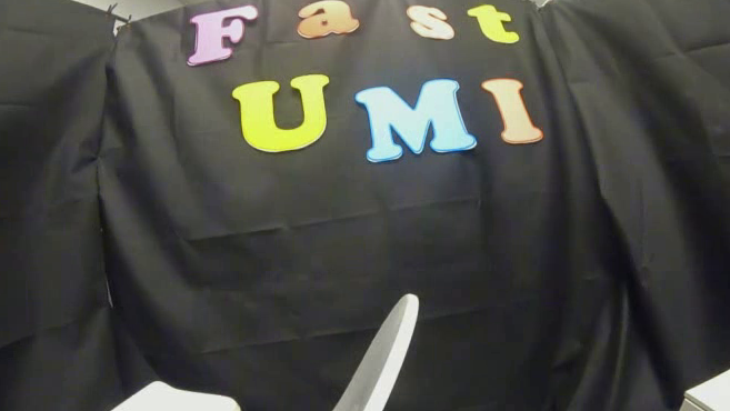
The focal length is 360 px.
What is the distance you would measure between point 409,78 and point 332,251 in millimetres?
776

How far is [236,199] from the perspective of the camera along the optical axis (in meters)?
1.15

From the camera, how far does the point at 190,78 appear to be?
4.008 feet

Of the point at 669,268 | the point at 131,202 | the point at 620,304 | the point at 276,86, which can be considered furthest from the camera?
the point at 276,86

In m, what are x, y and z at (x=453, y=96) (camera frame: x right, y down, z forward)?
(0.318, -0.470, 1.258)

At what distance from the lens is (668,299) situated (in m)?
0.69

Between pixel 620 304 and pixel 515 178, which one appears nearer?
pixel 620 304

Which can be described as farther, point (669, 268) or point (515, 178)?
point (515, 178)

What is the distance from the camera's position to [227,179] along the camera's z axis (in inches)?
45.79

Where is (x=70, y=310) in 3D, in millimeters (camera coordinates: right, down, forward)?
(-860, 292, 763)

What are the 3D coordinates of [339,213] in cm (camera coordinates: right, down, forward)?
(-8.1, 2.9, 115.6)

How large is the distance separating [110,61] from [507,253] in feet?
5.81

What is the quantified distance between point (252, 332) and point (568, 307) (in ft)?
3.58

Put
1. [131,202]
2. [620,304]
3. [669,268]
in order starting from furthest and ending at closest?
[131,202], [620,304], [669,268]

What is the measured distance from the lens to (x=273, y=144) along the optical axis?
1212 mm

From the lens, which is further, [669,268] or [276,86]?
[276,86]

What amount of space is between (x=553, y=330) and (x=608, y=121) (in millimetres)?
853

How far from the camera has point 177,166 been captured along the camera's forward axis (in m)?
1.15

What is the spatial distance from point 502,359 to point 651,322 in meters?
0.53

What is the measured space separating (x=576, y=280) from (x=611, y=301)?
0.16m

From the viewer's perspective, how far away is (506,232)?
1135 mm

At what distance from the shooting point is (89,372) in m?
0.72

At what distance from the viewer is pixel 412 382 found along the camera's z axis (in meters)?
1.03
